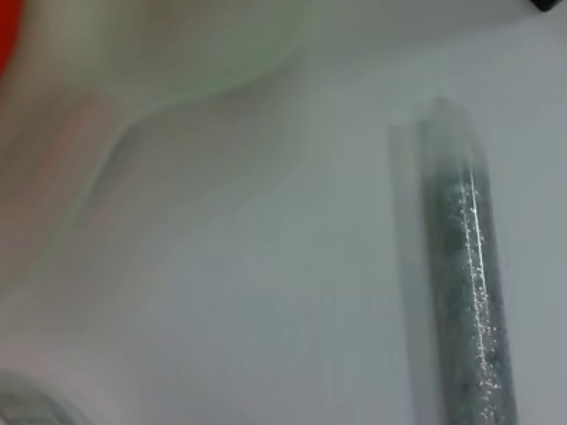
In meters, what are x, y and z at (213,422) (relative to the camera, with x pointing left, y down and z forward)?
(0.016, 0.047, 0.194)

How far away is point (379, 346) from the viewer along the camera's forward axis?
0.657 ft

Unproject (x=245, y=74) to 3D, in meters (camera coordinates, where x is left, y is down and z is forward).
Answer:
(0.009, -0.034, 0.211)

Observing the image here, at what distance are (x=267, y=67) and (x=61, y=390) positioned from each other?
0.090 meters

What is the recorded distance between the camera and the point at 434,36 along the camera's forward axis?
0.219 m

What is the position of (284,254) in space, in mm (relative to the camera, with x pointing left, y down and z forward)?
(0, 10, 204)

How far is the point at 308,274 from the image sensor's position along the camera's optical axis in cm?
20.3

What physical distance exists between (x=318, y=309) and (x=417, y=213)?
34 millimetres

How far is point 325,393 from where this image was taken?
0.197 meters

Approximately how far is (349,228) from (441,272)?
24mm

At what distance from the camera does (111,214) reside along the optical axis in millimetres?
203

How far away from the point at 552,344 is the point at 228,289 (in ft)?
0.252

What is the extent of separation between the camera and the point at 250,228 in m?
0.205

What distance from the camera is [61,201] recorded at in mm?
198

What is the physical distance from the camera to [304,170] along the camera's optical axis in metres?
0.209

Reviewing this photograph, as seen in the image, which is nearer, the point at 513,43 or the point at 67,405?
the point at 67,405

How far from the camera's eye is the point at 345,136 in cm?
21.2
